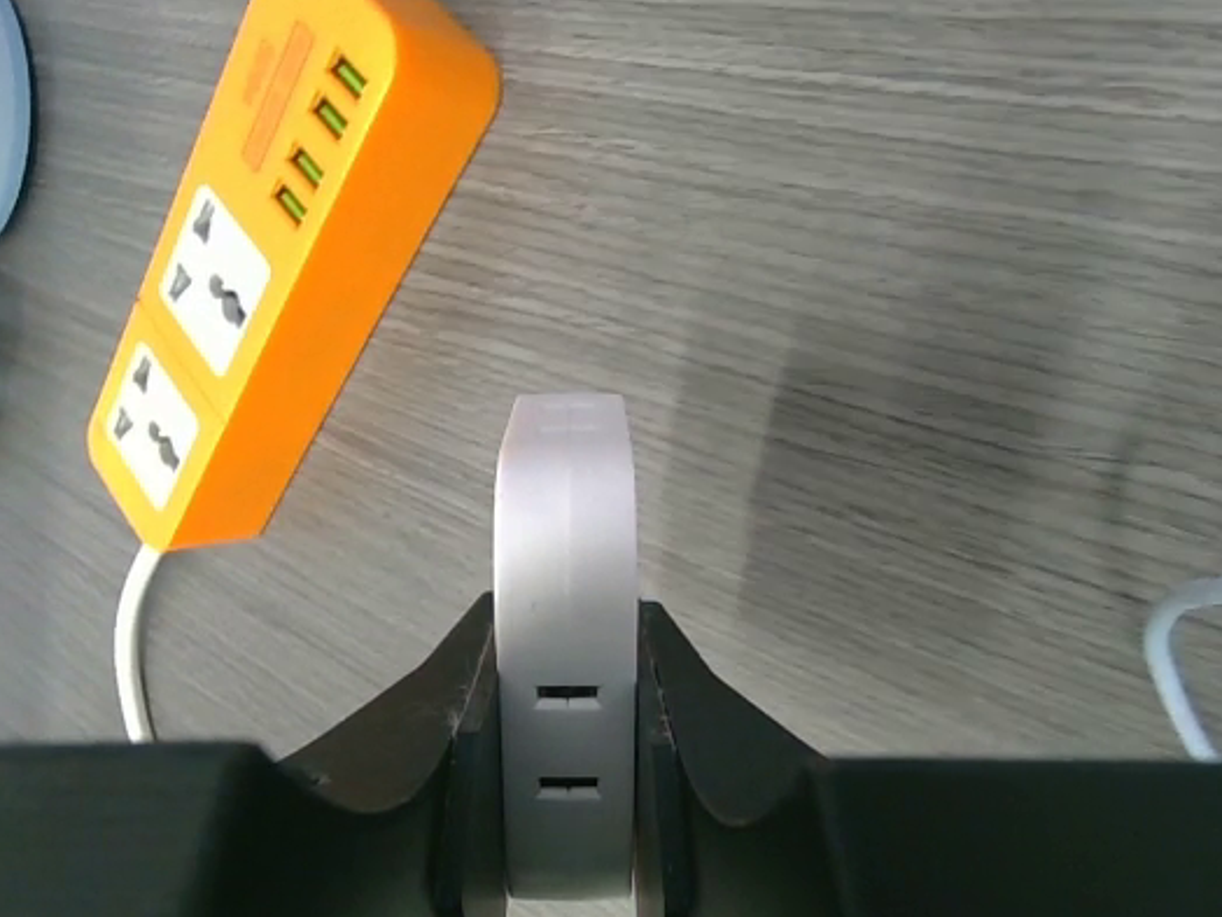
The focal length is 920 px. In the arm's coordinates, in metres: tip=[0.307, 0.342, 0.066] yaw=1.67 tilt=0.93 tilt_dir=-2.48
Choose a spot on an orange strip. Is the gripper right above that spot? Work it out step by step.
Orange strip: at (299, 43)
Where the gripper would land: (715, 578)
Offset right in the picture ≈ -0.080 m
Offset up in the picture ≈ 0.111 m
Picture right, in the arm's axes = (cos(yaw), sin(yaw)) = (cos(1.67), sin(1.67)) = (-0.099, 0.995)
Picture up, in the arm's axes = (-sin(yaw), cos(yaw)) = (-0.995, -0.099)
Move = offset right × picture right + offset up × picture up = -0.080 × (-0.099, 0.995) + 0.111 × (-0.995, -0.099) = (-0.103, -0.091) m
Goal = tip + move = (0.307, 0.342) + (-0.103, -0.091) = (0.204, 0.251) m
Length of the move = √((-0.103)² + (-0.091)²) = 0.137 m
Lined up (within 0.02 m)? 0.137 ≥ 0.02, so no
